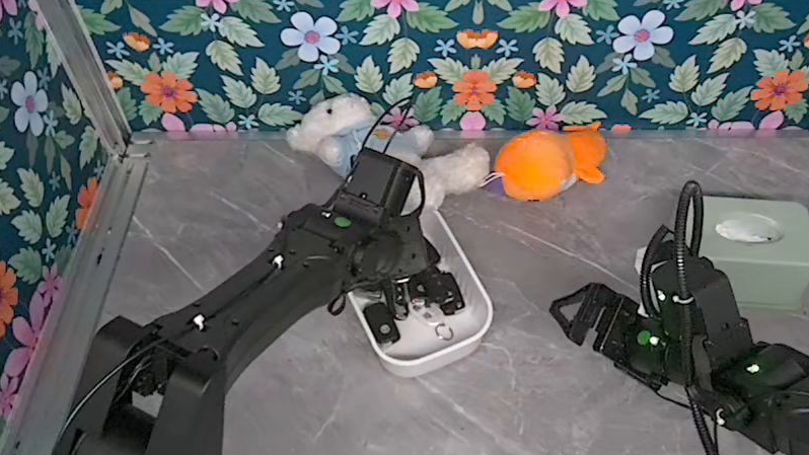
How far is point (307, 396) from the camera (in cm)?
94.2
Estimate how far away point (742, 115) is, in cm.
123.7
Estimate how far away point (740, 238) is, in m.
0.99
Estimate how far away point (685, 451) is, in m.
0.89
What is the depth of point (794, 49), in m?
1.14
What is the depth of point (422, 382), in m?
0.95
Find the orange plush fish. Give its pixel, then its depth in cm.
(535, 165), 109.1 cm
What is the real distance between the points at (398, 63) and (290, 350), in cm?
46.8
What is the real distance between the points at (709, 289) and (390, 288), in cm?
47.4
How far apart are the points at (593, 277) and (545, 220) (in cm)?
11.6
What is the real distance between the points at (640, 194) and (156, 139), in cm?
80.0
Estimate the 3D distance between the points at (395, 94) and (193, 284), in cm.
43.3
